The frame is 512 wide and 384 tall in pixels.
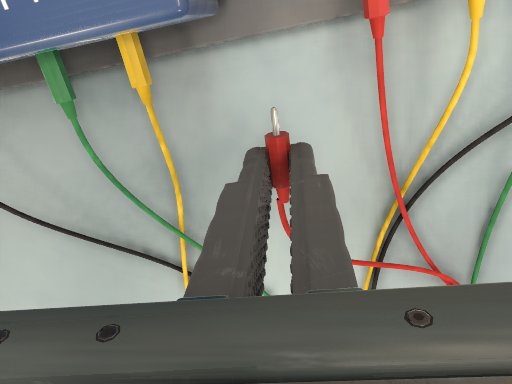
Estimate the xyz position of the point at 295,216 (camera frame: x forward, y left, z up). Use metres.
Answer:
(0.131, -0.013, -0.008)

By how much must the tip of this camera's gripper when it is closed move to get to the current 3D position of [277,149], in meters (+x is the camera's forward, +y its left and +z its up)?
(-0.015, 0.003, 0.007)

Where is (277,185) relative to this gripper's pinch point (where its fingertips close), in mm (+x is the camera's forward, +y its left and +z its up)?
(-6, 2, -11)

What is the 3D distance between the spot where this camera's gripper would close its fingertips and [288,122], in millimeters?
70

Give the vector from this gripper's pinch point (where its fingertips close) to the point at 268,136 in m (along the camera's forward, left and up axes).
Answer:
(-0.014, 0.007, 0.014)

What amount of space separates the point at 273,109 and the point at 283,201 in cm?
5.0

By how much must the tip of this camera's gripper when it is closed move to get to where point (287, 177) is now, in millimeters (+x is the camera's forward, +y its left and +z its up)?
(-8, -3, -7)

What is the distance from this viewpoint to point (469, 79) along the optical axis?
24.8 cm

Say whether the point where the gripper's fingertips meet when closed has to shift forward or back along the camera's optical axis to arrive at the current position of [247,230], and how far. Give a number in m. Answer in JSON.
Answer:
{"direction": "back", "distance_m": 0.081}

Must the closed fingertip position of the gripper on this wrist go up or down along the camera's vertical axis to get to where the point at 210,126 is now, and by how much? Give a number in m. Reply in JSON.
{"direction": "up", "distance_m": 0.032}

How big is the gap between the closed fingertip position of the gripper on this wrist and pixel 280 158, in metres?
0.013

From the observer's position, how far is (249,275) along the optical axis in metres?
0.109

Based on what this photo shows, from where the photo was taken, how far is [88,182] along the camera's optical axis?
299mm

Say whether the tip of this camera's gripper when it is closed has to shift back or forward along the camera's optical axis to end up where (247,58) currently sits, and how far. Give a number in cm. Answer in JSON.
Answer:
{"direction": "forward", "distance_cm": 4.4}

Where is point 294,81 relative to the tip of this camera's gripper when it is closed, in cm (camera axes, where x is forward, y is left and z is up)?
(4.8, -1.2, 5.9)

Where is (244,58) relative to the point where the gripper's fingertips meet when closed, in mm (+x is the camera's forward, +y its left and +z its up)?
(44, 21, 73)

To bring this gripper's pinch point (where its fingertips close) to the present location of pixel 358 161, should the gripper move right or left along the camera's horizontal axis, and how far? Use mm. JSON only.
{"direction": "right", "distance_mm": 60}

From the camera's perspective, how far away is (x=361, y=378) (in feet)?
0.201
